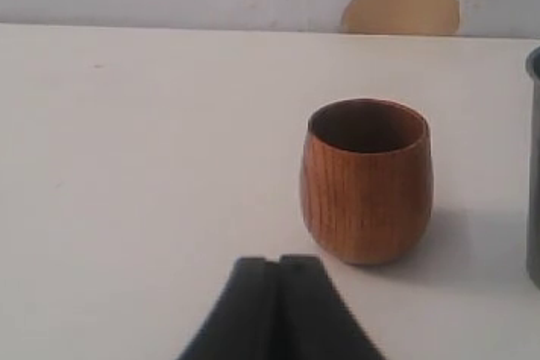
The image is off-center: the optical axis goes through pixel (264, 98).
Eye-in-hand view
Taking the camera as the origin, where is the wooden cup? Express it as x, y, z in centimetres along x forward, y left, z up.
[37.6, -5.1, -3.6]

